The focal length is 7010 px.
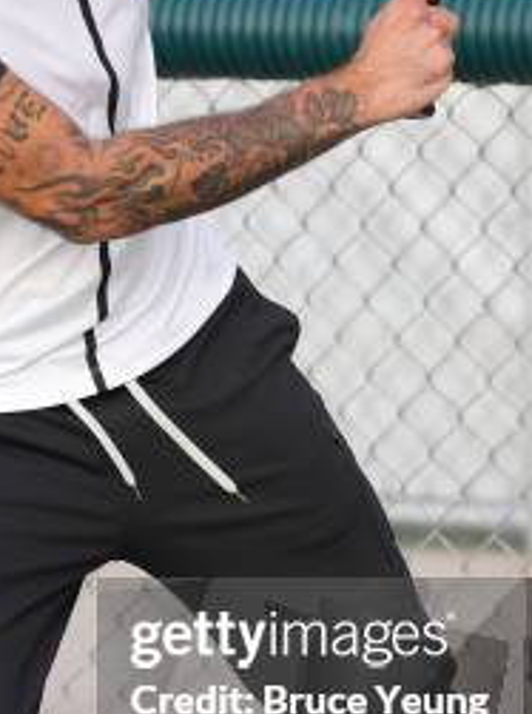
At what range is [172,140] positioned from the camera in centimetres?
749

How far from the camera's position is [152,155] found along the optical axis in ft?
24.5

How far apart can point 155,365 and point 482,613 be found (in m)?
1.97

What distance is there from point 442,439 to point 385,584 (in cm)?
592

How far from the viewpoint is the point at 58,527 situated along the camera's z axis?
7.89 m

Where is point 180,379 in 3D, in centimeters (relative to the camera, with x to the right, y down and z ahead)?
(-10, 3, 792)

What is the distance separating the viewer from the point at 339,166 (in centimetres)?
1418

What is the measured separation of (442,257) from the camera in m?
14.4

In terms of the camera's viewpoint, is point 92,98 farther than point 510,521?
No

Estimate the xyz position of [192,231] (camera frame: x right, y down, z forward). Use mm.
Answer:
(-86, -146, 8172)

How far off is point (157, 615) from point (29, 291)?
2.66 meters

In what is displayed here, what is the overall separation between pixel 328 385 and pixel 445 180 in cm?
72

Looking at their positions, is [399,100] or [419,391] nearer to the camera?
[399,100]

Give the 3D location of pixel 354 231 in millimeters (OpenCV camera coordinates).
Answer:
(182, -258, 14458)

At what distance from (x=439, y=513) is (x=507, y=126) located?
2.54 ft

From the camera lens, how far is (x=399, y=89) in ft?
23.8

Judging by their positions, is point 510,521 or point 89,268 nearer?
point 89,268

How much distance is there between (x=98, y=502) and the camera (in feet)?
26.0

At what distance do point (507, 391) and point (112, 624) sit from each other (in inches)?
140

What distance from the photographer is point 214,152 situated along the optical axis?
7477 mm

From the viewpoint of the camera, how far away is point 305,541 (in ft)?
26.4
